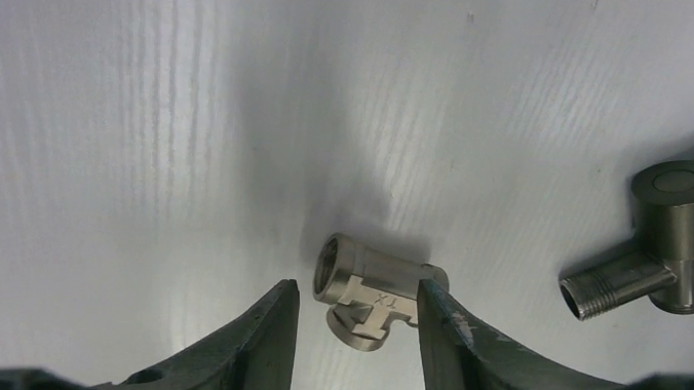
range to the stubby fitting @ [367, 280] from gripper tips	0.6 centimeters.
